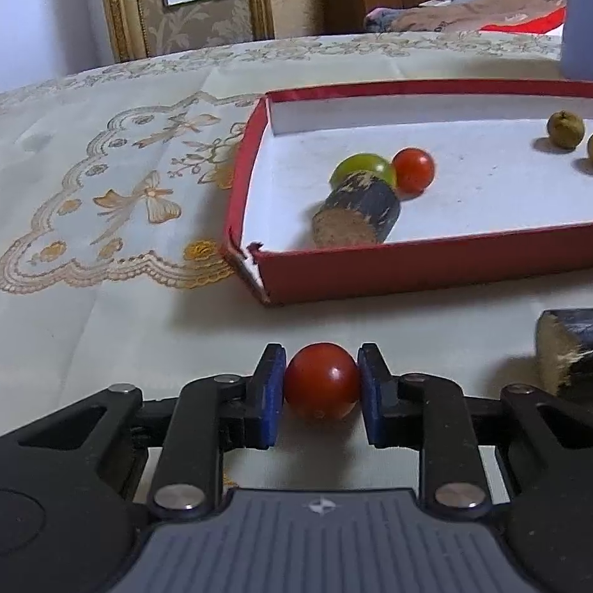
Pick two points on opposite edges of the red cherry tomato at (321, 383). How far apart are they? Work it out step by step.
Real size ≈ 2.3 cm
Edge pixels: (321, 342), (321, 418)
Apparent size = 418 − 342 = 76 px
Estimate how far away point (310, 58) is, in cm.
55.3
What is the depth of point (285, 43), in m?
0.63
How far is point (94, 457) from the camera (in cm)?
6.5
